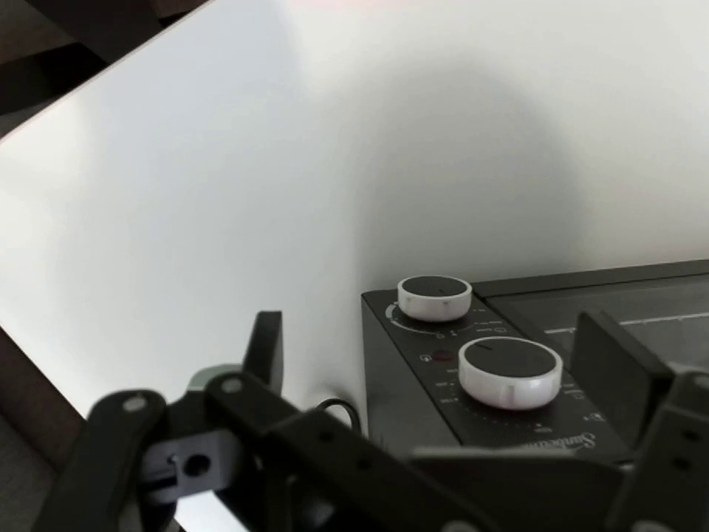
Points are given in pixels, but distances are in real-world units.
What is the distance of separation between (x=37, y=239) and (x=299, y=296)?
17.0 cm

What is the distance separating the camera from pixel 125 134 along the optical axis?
0.330 m

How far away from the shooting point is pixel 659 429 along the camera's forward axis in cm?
9.6

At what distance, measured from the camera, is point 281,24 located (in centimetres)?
33.8

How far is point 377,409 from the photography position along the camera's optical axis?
0.337 m

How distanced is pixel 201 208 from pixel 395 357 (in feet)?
0.525

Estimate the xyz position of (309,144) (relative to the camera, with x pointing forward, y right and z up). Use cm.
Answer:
(35.5, -3.0, 8.0)

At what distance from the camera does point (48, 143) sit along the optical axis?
1.059ft

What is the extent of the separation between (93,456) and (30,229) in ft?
0.950

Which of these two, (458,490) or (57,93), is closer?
(458,490)

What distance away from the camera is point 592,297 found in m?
0.362

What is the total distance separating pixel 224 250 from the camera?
35.6 cm

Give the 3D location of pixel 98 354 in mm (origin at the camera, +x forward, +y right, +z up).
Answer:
(349, -169, -58)

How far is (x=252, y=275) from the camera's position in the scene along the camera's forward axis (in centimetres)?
36.3

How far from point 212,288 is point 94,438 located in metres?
0.268

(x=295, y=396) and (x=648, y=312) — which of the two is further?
(x=295, y=396)

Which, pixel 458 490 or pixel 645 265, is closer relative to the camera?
pixel 458 490
